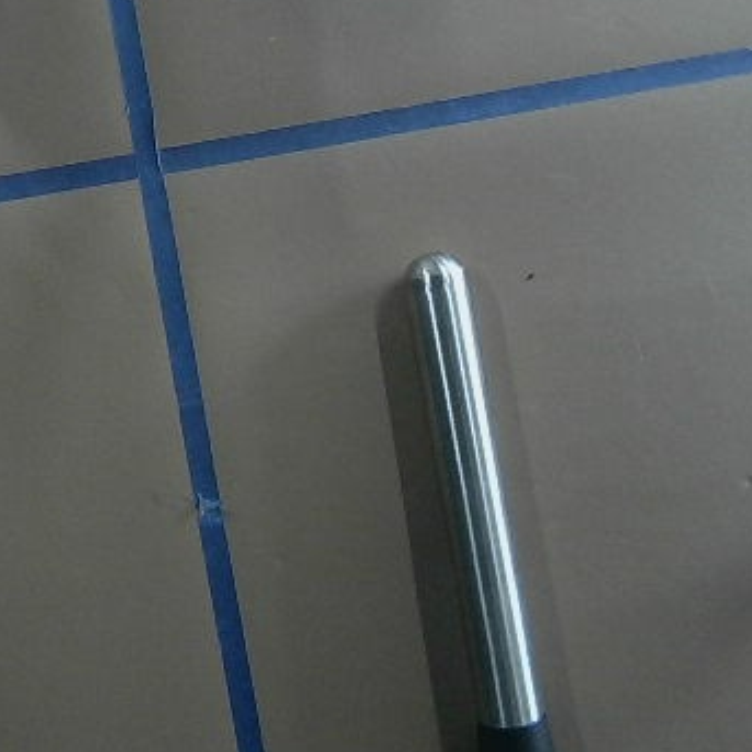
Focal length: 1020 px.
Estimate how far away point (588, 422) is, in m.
0.388
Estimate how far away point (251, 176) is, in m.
0.387
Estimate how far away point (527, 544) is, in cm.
38.9
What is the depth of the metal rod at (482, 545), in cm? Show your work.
Real size ~ 17.4 cm
Endpoints: (433, 254), (513, 725)
Apparent size = sqrt((513 - 433)**2 + (725 - 254)**2) = 478 px
Distance = focal length * real size / apparent size = 1020 * 17.4 / 478 = 37.1 cm
